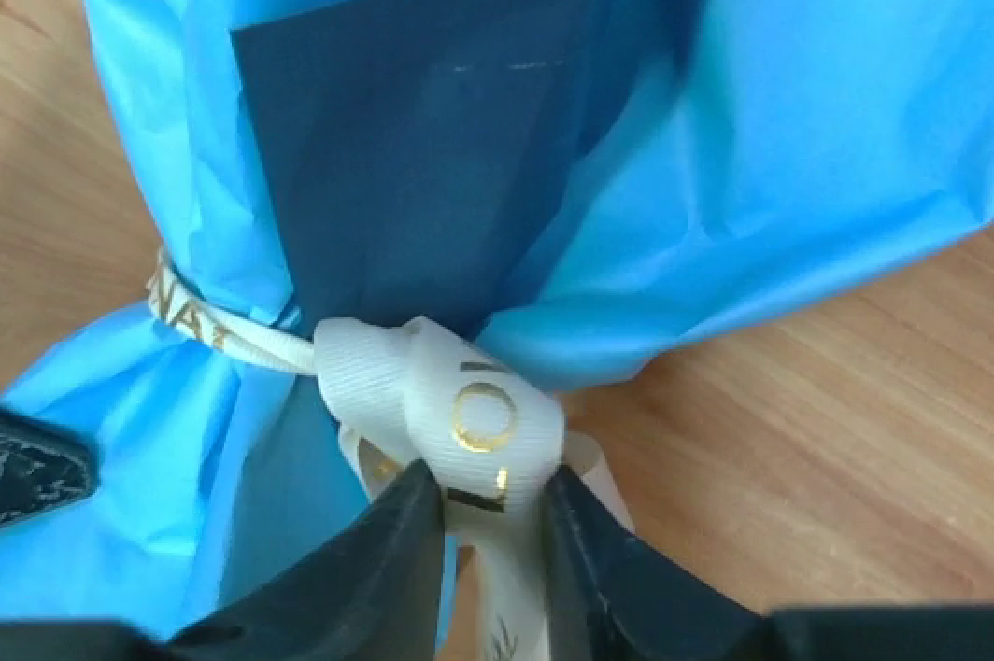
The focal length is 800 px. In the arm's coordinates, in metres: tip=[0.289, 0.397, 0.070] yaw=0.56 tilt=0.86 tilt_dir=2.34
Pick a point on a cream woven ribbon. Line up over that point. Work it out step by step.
Cream woven ribbon: at (454, 406)
Going straight down, the gripper lands at: (527, 445)
Error right in the image ≈ 0.005 m (as if seen from straight overhead; perspective puts the point's pixel left of the landing spot)
Error up in the image ≈ 0.015 m
Image right, in the arm's axes = (cos(yaw), sin(yaw)) = (cos(0.56), sin(0.56)) = (0.847, 0.531)
Image up, in the arm's axes = (-sin(yaw), cos(yaw)) = (-0.531, 0.847)
Move = error right * image right + error up * image up = 0.005 * (0.847, 0.531) + 0.015 * (-0.531, 0.847) = (-0.004, 0.015) m
Target = tip + move = (0.289, 0.397) + (-0.004, 0.015) = (0.285, 0.412) m
Distance to move = sqrt((-0.004)^2 + 0.015^2) = 0.016 m
Lined up before moving (within 0.02 m)? 0.016 < 0.02, so yes
